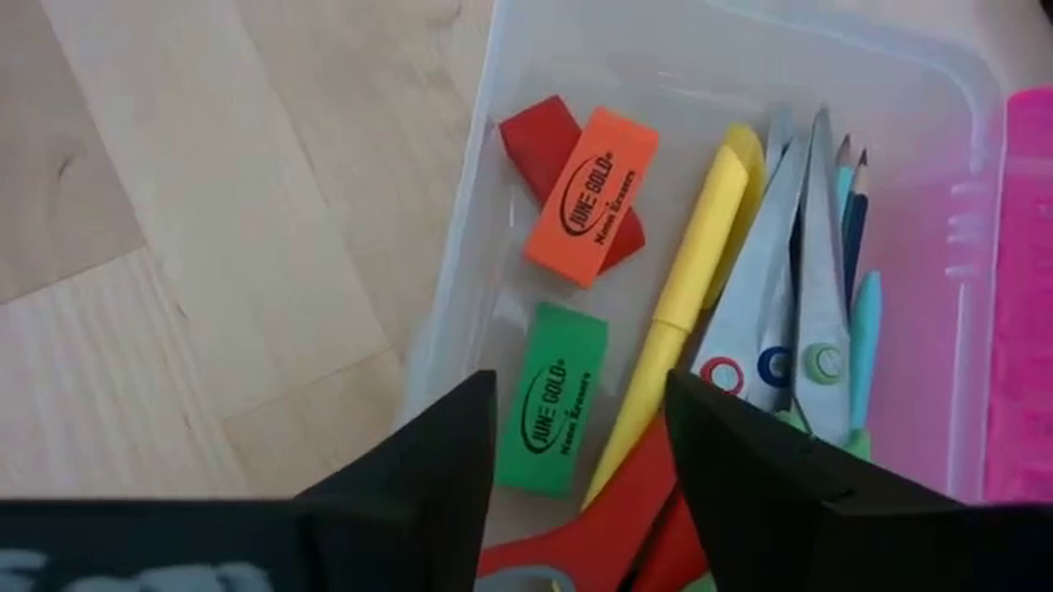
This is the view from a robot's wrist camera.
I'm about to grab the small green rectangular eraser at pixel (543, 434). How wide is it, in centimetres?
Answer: approx. 1.9 centimetres
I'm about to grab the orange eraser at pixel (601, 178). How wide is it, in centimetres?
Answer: approx. 1.9 centimetres
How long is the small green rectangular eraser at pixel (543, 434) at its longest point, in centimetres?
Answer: approx. 4.7 centimetres
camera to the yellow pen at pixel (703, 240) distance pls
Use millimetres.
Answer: approx. 147 millimetres
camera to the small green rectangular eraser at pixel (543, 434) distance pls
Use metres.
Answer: approx. 0.137 metres
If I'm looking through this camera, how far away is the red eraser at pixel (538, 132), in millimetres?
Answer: approx. 146 millimetres
